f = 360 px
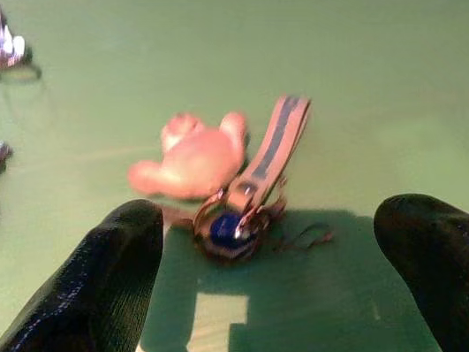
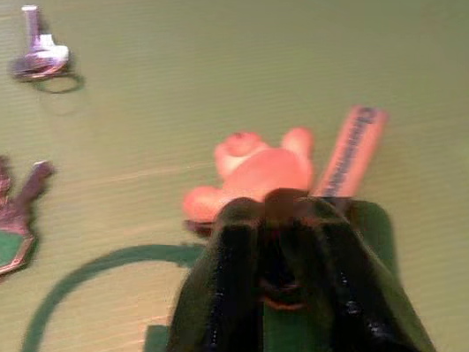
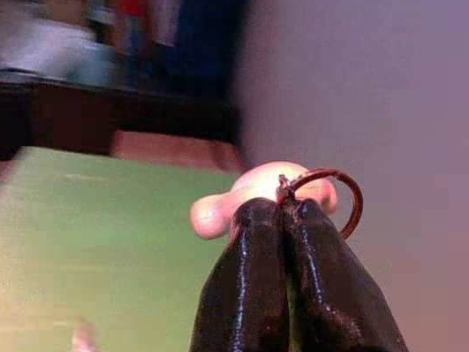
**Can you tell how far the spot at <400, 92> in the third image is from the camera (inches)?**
Estimated at 16in.

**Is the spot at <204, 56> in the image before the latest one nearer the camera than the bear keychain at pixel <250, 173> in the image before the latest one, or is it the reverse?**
It looks like the bear keychain at pixel <250, 173> in the image before the latest one is nearer.

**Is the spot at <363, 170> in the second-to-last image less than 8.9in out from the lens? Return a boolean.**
True

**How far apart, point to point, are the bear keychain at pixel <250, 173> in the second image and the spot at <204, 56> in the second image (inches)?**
They're about 3in apart.

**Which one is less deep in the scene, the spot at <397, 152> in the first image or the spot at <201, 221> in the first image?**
Pretty sure it's the spot at <201, 221> in the first image.

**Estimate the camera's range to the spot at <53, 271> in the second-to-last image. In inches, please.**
It's 5in away.

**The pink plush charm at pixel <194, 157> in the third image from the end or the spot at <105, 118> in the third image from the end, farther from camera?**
That would be the spot at <105, 118> in the third image from the end.

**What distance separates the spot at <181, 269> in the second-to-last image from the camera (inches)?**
The spot at <181, 269> in the second-to-last image sits about 5in away.

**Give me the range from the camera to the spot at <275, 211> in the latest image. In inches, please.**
3in from the camera.

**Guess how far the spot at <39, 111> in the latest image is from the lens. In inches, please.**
The spot at <39, 111> in the latest image sits about 35in away.

